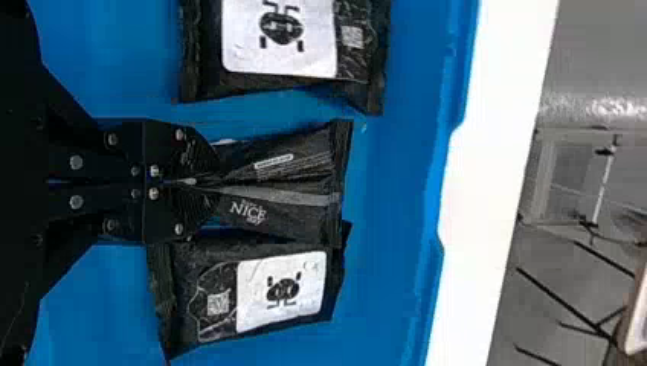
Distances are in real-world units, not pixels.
Question: Give me the direct distance from the point at column 298, row 136 to the point at column 452, row 89.
Answer: Close to 103mm.

Question: The point at column 330, row 290 vs the point at column 298, row 136, which is nearer the lens?
Answer: The point at column 298, row 136 is closest.

Question: Tell me how far it is between the point at column 286, row 304 and the point at column 286, row 83.
Answer: Straight line: 155mm.

